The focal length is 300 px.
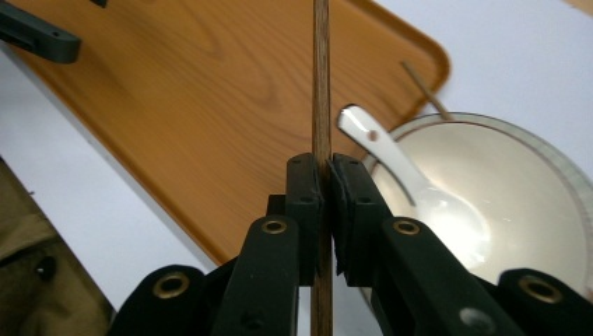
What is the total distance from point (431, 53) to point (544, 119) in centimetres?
11.4

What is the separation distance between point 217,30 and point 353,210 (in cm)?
26.5

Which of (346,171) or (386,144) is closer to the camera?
(346,171)

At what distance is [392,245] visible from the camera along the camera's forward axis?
0.07 metres

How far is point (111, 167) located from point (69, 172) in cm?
3.1

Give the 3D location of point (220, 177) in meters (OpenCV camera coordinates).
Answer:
(-0.057, 0.006, 0.231)

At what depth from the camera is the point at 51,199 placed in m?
0.22

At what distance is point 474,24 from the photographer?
30.1cm

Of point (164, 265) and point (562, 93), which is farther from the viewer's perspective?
point (562, 93)

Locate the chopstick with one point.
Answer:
(320, 84)

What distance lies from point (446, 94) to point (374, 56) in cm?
7.3

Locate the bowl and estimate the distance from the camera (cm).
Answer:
[518,182], 18.0 cm

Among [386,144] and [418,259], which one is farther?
[386,144]

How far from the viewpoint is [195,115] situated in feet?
0.82

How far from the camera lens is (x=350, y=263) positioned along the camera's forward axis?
81 mm

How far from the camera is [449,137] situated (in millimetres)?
180

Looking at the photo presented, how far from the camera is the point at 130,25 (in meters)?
0.28

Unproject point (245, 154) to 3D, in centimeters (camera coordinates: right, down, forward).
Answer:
(-3.9, -1.1, 23.9)

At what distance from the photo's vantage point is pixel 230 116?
9.88 inches
